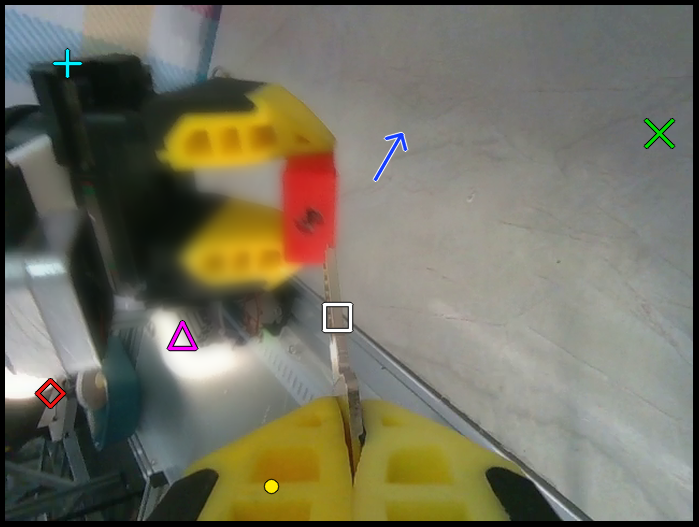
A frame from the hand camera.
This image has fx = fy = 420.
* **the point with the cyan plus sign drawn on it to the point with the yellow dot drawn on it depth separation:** 8.5 centimetres
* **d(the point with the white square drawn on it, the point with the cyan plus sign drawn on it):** 13.8 centimetres
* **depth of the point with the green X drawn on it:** 25.8 centimetres
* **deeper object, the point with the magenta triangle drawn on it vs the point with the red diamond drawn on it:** the point with the red diamond drawn on it
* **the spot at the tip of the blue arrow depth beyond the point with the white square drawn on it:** 30.9 centimetres
